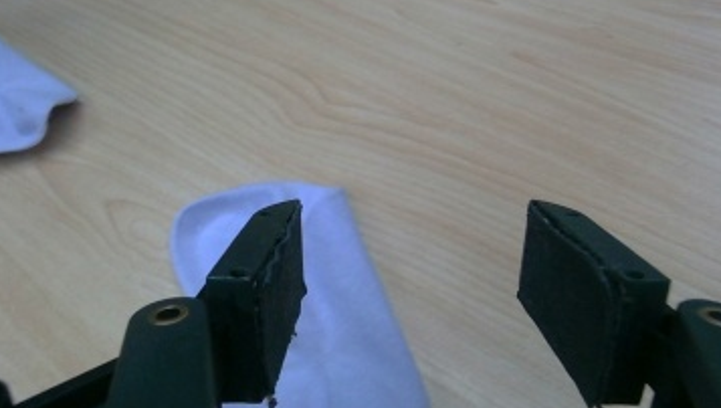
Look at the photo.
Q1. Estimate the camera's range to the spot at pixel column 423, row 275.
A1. Approximately 187 mm

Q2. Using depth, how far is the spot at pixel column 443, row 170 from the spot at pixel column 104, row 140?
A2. Approximately 185 mm

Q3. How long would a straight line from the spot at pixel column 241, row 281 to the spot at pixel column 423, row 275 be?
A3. Approximately 127 mm

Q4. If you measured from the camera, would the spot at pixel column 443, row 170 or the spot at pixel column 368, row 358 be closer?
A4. The spot at pixel column 368, row 358

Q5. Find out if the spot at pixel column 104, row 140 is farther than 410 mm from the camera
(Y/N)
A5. N

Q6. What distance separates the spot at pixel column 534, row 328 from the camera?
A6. Approximately 171 mm

